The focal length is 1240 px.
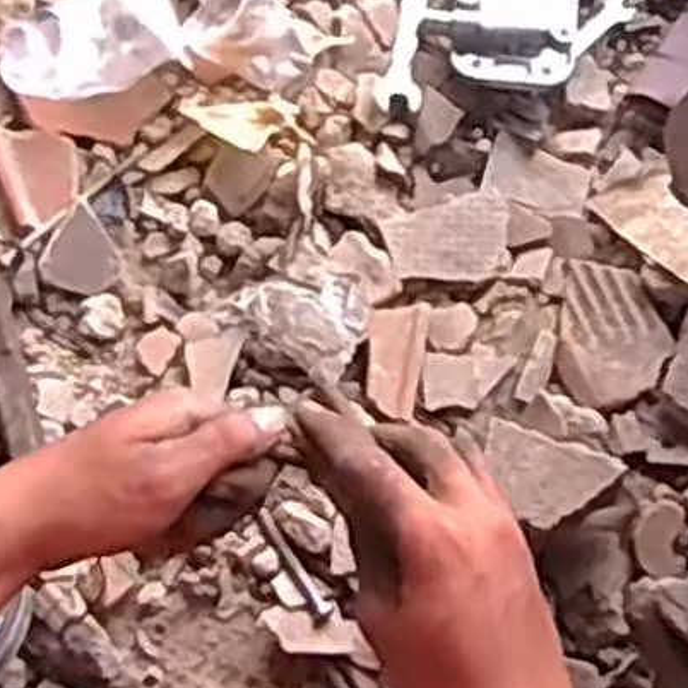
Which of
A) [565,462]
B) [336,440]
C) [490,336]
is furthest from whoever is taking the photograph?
[490,336]

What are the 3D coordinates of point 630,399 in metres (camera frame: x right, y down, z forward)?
(0.196, 0.038, 0.848)

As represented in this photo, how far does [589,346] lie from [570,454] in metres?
0.110

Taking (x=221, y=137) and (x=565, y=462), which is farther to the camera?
(x=221, y=137)

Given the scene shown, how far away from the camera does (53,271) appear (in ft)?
2.867

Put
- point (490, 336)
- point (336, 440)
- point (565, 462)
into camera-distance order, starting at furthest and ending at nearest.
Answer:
point (490, 336) → point (565, 462) → point (336, 440)

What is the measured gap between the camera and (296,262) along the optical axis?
86.2cm

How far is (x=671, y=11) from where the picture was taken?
95.2cm

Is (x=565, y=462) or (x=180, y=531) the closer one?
(x=180, y=531)

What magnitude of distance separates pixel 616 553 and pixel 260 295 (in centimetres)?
29.5

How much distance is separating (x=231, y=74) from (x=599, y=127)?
276 mm

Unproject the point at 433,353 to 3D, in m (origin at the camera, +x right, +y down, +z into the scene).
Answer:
(0.062, 0.007, 0.862)

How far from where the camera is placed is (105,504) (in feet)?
1.559

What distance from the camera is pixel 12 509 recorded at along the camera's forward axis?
475 millimetres

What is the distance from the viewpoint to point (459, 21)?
905 mm

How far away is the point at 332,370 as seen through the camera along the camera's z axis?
84.5cm

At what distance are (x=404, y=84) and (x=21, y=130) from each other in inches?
11.06

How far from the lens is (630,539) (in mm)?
823

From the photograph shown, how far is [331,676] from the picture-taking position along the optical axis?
80.0 centimetres

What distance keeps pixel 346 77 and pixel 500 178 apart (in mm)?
137

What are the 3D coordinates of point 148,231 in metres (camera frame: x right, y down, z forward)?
(-0.140, -0.080, 0.894)

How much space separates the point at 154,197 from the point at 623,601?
43.0 centimetres

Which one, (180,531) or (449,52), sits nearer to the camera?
(180,531)
